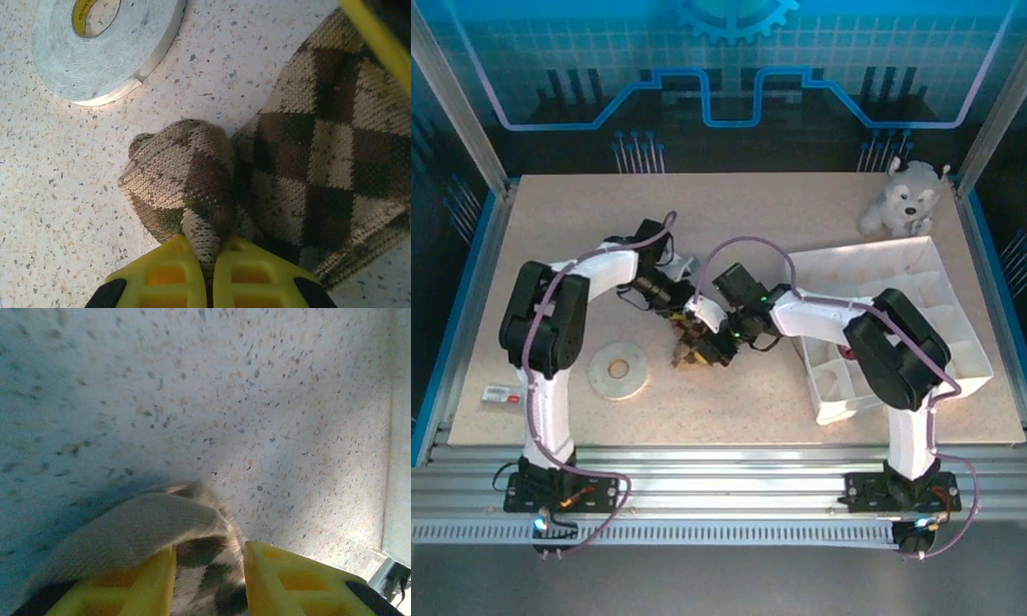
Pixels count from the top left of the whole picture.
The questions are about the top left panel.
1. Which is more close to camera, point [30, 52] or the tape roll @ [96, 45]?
The tape roll @ [96, 45].
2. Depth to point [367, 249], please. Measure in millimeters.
About 89 millimeters.
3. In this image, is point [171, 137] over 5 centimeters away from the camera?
Yep.
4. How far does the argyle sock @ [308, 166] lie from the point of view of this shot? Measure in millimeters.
About 94 millimeters.
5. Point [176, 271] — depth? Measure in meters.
About 0.071 meters.
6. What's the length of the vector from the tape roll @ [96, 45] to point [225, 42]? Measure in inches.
About 3.3 inches.
